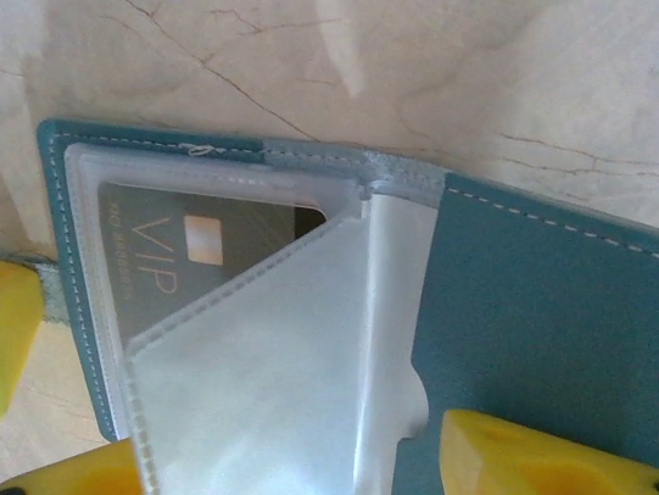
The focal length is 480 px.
The holder at column 576, row 315 lies at roughly 3 inches from the camera.
Relative to the camera, the spot at pixel column 252, row 306 sits at a depth of 3 inches.
The dark credit card at column 204, row 246 lies at roughly 4 inches from the camera.
Measured in 3D, the distance from the holder at column 576, row 315 to the dark credit card at column 204, row 246 is 3 inches.
The direct distance between the spot at pixel column 387, row 430 and the spot at pixel column 618, row 39 works out to 4 inches.
Seen from the camera, the spot at pixel column 387, row 430 lies at a depth of 5 inches.
The camera sees the spot at pixel column 178, row 309 at a depth of 5 inches.
